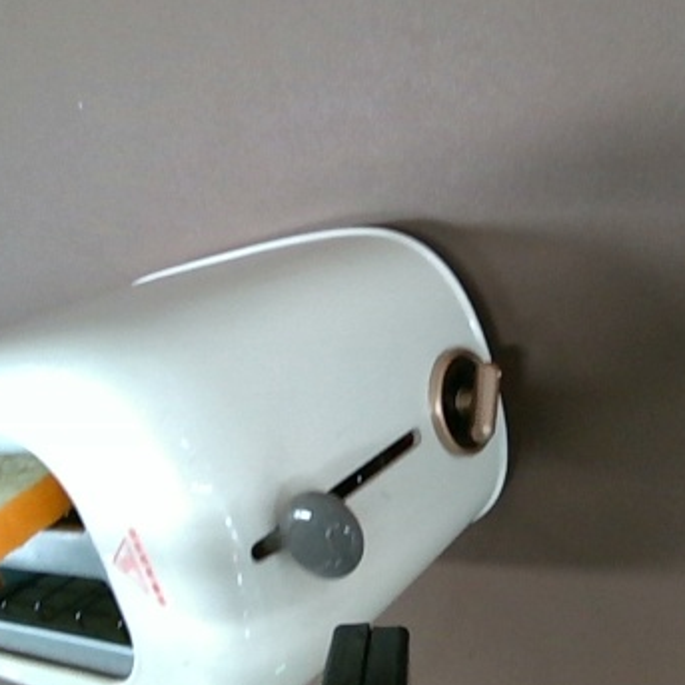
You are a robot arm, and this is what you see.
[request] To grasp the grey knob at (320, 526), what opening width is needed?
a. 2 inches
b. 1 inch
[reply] b
